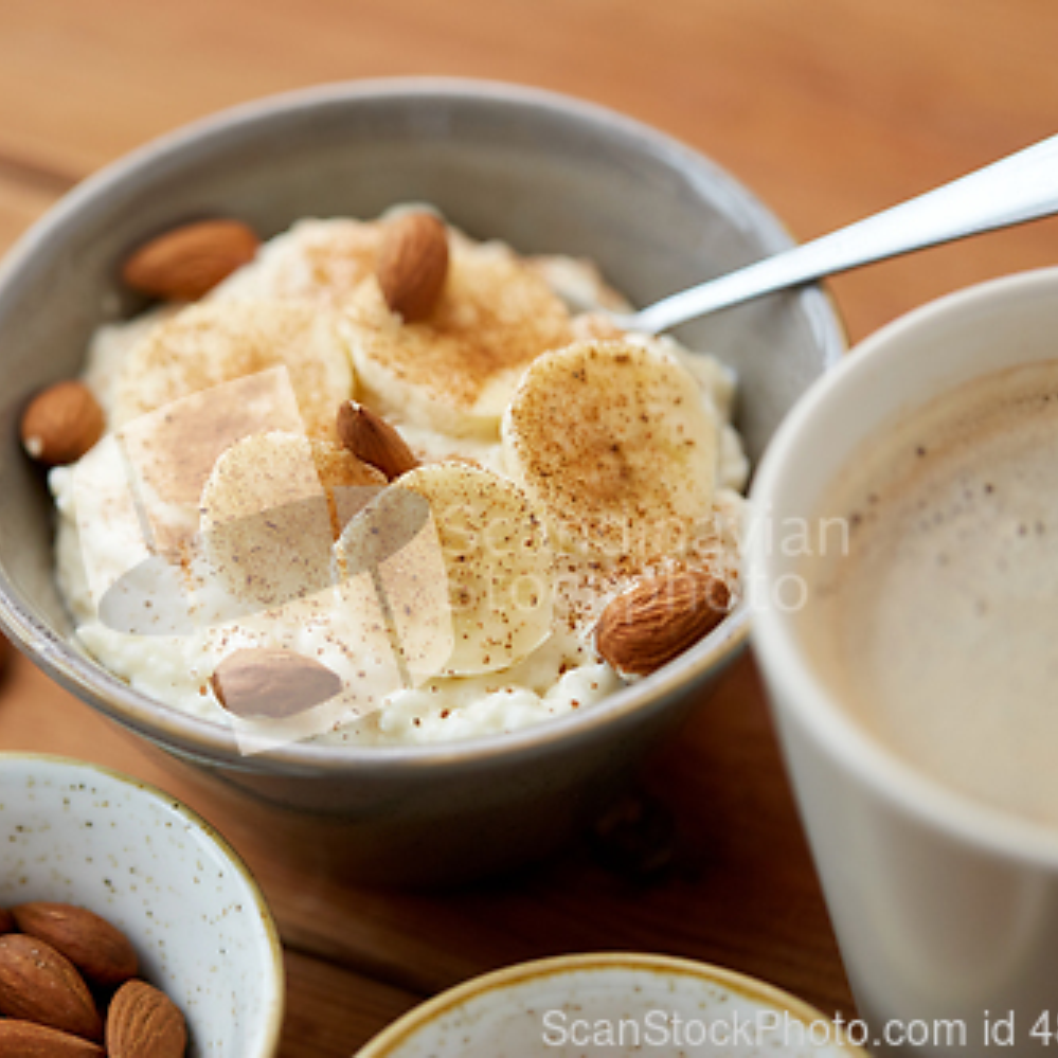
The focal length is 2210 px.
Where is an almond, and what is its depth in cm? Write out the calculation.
Location: (659, 621)
Edge pixels: (598, 652), (725, 583)
Size in the image = √((725 - 598)² + (652 - 583)²) = 145 px
Actual size ≈ 2.1 cm
Depth = focal length × actual size / size in the image = 2210 × 2.1 / 145 = 32.0 cm
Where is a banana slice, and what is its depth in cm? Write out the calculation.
Location: (236, 357)
Edge pixels: (125, 363), (344, 354)
Size in the image = √((344 - 125)² + (363 - 354)²) = 219 px
Actual size ≈ 3.5 cm
Depth = focal length × actual size / size in the image = 2210 × 3.5 / 219 = 35.3 cm
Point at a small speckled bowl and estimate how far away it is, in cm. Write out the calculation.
Location: (611, 1011)
Edge pixels: (357, 1056), (859, 1030)
Size in the image = √((859 - 357)² + (1056 - 1030)²) = 503 px
Actual size ≈ 6.7 cm
Depth = focal length × actual size / size in the image = 2210 × 6.7 / 503 = 29.4 cm
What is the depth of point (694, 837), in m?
0.34
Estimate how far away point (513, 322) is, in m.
0.36
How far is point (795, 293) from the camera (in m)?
0.34
